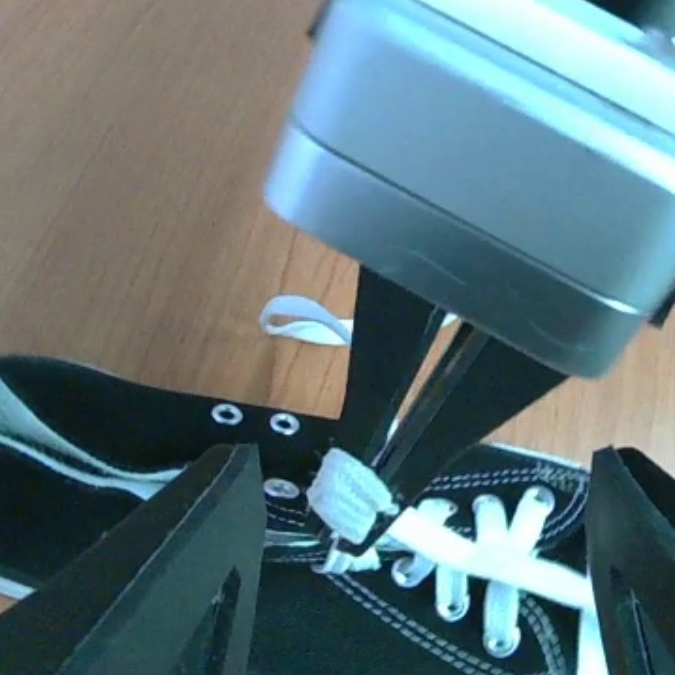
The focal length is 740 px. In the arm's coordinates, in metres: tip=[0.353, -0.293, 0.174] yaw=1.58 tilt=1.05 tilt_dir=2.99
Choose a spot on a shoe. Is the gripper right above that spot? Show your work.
Shoe: pixel (17, 459)
Going straight down, the gripper lands at: (284, 626)
Error right in the image ≈ -0.077 m
Error up in the image ≈ 0.030 m
Image right, in the arm's axes = (cos(yaw), sin(yaw)) = (cos(1.58), sin(1.58)) = (-0.009, 1.000)
Image up, in the arm's axes = (-sin(yaw), cos(yaw)) = (-1.000, -0.009)
Move = error right × image right + error up × image up = -0.077 × (-0.009, 1.000) + 0.030 × (-1.000, -0.009) = (-0.029, -0.077) m
Target = tip + move = (0.353, -0.293) + (-0.029, -0.077) = (0.324, -0.370) m
Distance to move = √((-0.029)² + (-0.077)²) = 0.082 m
Lined up (within 0.02 m)? 0.082 ≥ 0.02, so no
